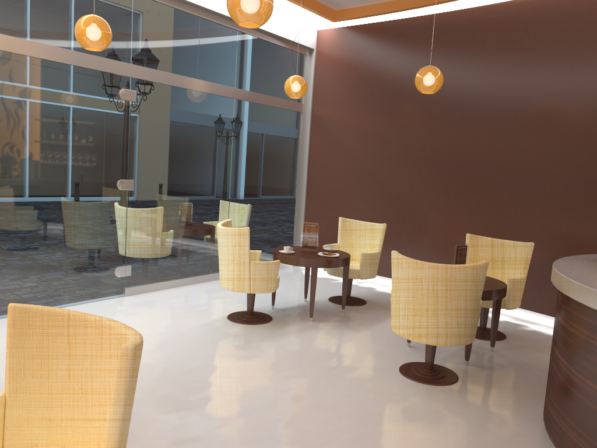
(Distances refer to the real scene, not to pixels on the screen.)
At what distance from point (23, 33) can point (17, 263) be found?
2.17 metres

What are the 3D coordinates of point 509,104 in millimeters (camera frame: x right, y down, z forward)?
(2577, -1458, 6321)

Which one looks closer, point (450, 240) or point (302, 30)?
point (450, 240)

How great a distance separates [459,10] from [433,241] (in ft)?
10.1

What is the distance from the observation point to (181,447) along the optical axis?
116 inches

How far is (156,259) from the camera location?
6329 millimetres

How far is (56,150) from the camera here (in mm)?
5185

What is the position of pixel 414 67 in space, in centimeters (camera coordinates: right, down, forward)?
(162, -218, 720)

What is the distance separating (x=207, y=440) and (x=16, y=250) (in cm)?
311

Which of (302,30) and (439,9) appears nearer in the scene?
(439,9)

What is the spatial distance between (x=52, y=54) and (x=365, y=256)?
3925 millimetres

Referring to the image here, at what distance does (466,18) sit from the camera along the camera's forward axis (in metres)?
6.69

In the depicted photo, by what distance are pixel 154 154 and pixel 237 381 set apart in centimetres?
327

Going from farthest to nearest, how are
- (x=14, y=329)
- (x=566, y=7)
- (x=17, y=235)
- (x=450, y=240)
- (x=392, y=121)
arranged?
1. (x=392, y=121)
2. (x=450, y=240)
3. (x=566, y=7)
4. (x=17, y=235)
5. (x=14, y=329)

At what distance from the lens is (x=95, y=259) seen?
567 cm

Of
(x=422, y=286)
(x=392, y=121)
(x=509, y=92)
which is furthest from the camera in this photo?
(x=392, y=121)

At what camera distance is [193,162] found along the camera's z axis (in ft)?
21.7

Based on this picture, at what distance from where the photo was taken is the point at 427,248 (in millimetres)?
7179

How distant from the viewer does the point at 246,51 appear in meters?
7.14

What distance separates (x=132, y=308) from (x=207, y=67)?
124 inches

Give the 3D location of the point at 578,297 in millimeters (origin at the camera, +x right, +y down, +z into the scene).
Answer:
(1501, 395, 2771)

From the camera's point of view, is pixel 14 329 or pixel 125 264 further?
pixel 125 264

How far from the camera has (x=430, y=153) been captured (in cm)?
709
